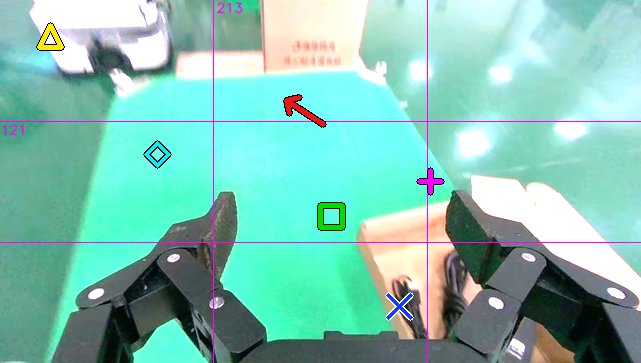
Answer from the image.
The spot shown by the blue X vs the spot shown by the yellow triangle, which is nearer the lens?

the spot shown by the blue X

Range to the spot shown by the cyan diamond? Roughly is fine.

59 cm

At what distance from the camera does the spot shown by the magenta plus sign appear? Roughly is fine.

60 cm

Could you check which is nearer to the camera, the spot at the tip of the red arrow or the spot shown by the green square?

the spot shown by the green square

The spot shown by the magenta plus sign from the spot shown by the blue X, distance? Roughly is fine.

26 cm

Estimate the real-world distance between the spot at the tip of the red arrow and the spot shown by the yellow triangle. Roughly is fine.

185 cm

